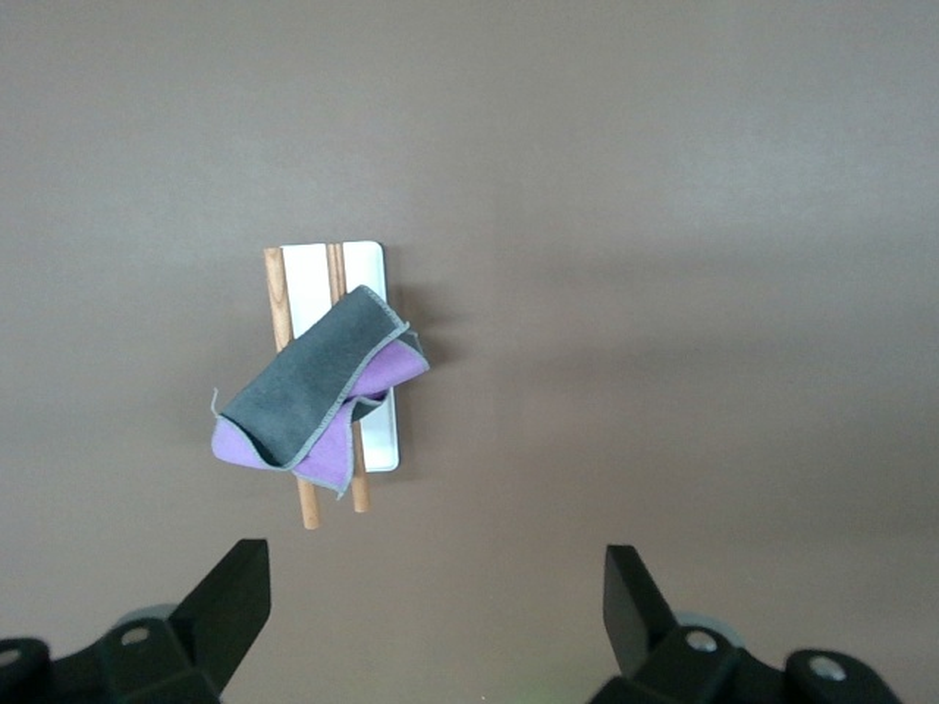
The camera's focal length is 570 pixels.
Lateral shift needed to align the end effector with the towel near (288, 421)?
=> Left: 13.7 centimetres.
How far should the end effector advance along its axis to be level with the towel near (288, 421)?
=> 28.3 centimetres.
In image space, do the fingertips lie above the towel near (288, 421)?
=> No.
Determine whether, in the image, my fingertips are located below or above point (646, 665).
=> Above.
